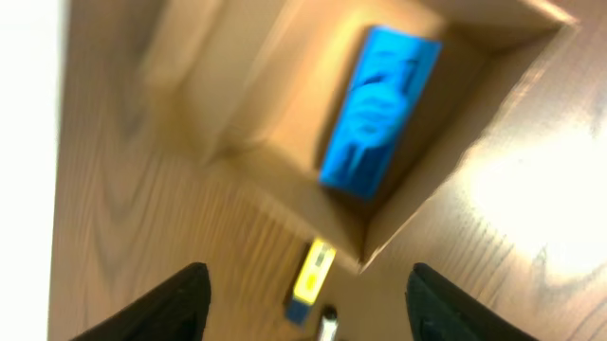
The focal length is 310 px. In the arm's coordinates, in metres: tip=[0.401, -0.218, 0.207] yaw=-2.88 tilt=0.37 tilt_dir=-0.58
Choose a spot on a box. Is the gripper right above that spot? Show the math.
Box: at (248, 64)
Spot straight below the gripper: (358, 172)
Offset right in the image ≈ -0.076 m
Offset up in the image ≈ 0.086 m
Image right, in the arm's axes = (cos(yaw), sin(yaw)) = (cos(-2.88), sin(-2.88)) = (-0.966, -0.259)
Image up, in the arm's axes = (-sin(yaw), cos(yaw)) = (0.259, -0.966)
Move = offset right × image right + offset up × image up = -0.076 × (-0.966, -0.259) + 0.086 × (0.259, -0.966) = (0.096, -0.063) m
Target = tip + move = (0.401, -0.218) + (0.096, -0.063) = (0.497, -0.281) m
Distance to move = √(0.096² + (-0.063)²) = 0.115 m
Lined up (within 0.02 m)? 0.115 ≥ 0.02, so no
